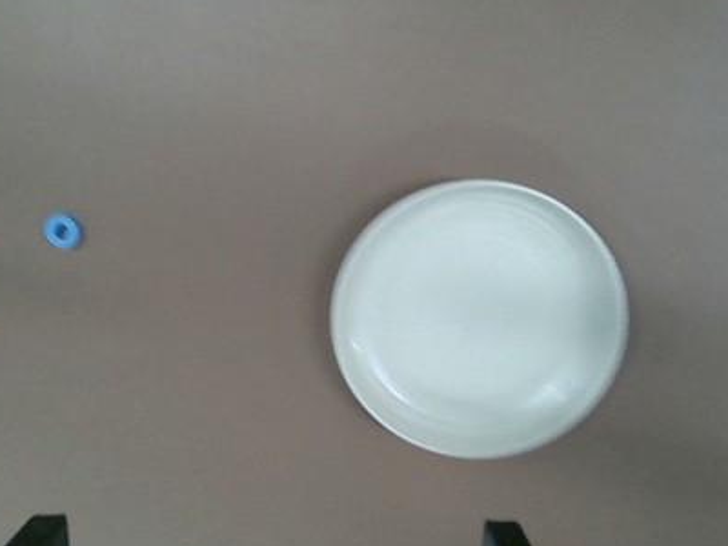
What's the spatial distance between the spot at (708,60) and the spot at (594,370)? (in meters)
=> 0.217 m.
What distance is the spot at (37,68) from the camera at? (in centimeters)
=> 49.2 cm.
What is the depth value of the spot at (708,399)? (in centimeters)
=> 51.6 cm.
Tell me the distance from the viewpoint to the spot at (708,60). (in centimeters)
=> 46.6 cm.
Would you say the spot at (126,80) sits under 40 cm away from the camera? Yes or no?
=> No.
